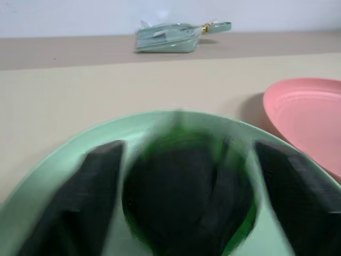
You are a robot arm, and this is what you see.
In camera coordinates, the dark green toy food located at [188, 189] has a depth of 8 centimetres.
The surface at [6, 167] has a depth from the camera of 15 centimetres.
Straight-line distance, the surface at [55, 59] to the surface at [282, 225]: 38 centimetres.
The range from the camera to the surface at [226, 113] is 23 centimetres.
The camera is separated from the surface at [282, 225] by 7 centimetres.
Between the surface at [191, 24] and the surface at [55, 59], the one closer to the camera is the surface at [55, 59].
The segment joining the surface at [226, 113] and the surface at [17, 160] has a length of 19 centimetres.
